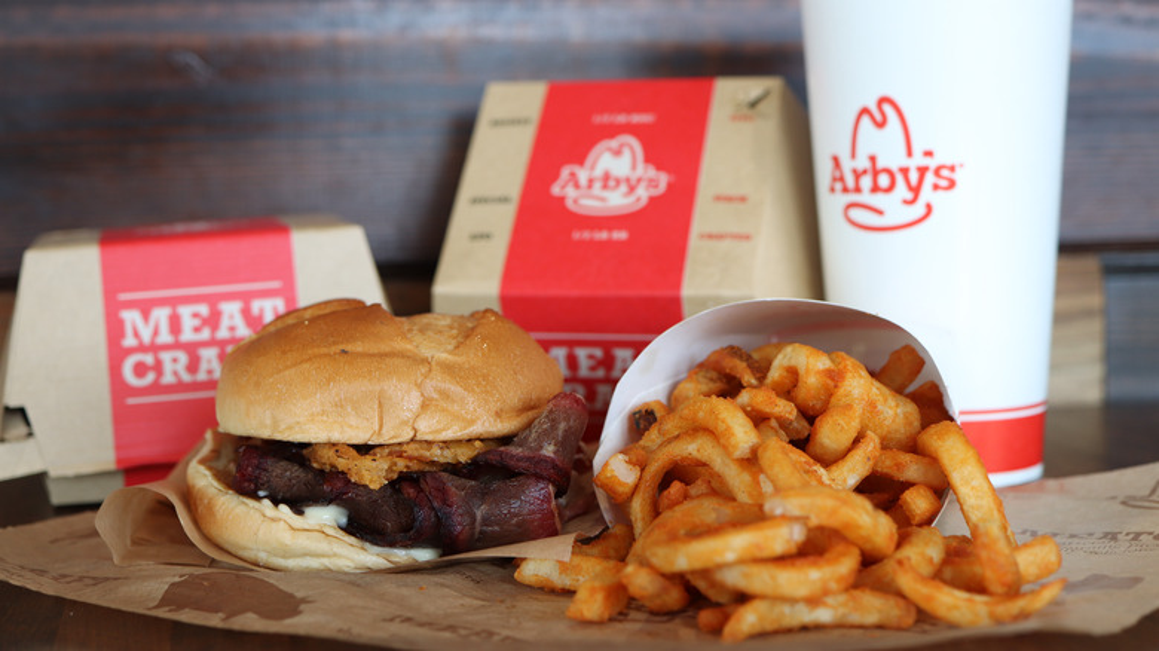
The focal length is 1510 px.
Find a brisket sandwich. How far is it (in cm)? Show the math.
Position in the image: (384, 440)
Edges: (190, 464), (586, 416)
Size in pixels = √((586 - 190)² + (464 - 416)²) = 399 px
Physical size ≈ 12.0 cm
Distance from the camera = focal length · physical size / size in pixels = 1510 · 12.0 / 399 = 45.4 cm
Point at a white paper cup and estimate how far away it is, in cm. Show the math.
Position in the image: (748, 335)
Edges: (614, 394), (899, 326)
Size in pixels = √((899 - 614)² + (394 - 326)²) = 293 px
Physical size ≈ 9.5 cm
Distance from the camera = focal length · physical size / size in pixels = 1510 · 9.5 / 293 = 49.0 cm
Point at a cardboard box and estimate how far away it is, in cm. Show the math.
Position in the image: (629, 211)
Edges: (439, 262), (810, 167)
Size in pixels = √((810 - 439)² + (262 - 167)²) = 383 px
Physical size ≈ 14.2 cm
Distance from the camera = focal length · physical size / size in pixels = 1510 · 14.2 / 383 = 56.0 cm
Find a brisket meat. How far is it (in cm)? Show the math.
Position in the image: (436, 495)
Edges: (239, 492), (569, 477)
Size in pixels = √((569 - 239)² + (492 - 477)²) = 330 px
Physical size ≈ 9.9 cm
Distance from the camera = focal length · physical size / size in pixels = 1510 · 9.9 / 330 = 45.3 cm
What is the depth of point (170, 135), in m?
0.649
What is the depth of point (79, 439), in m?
0.538
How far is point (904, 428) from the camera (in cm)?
44.2
